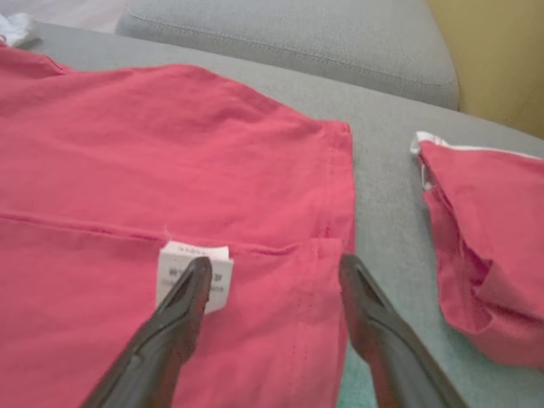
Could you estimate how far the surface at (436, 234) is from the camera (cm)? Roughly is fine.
about 17 centimetres
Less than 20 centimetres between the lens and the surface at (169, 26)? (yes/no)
no
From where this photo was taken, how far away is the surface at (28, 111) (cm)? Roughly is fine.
about 20 centimetres
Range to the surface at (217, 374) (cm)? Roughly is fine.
about 12 centimetres
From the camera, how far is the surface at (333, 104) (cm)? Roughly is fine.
about 28 centimetres
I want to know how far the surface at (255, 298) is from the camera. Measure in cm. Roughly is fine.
about 14 centimetres
